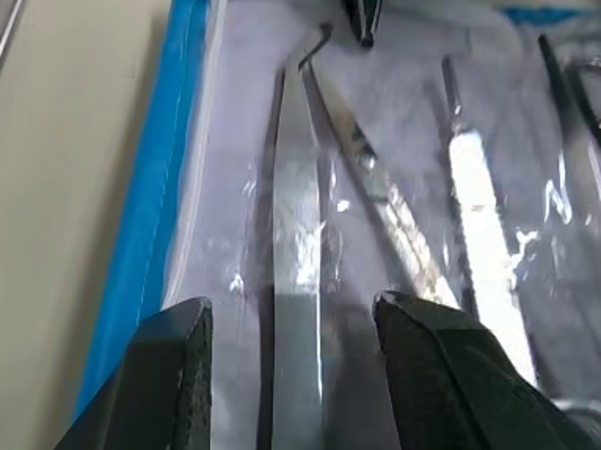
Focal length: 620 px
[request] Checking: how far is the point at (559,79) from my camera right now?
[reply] Around 15.8 cm.
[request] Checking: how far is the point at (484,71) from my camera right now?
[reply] Around 15.8 cm.
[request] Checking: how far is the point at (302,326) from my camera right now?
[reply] Around 11.0 cm.
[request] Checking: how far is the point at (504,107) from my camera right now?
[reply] Around 15.1 cm.
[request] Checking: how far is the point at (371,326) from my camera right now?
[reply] Around 11.4 cm.
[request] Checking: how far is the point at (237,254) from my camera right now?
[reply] Around 11.8 cm.
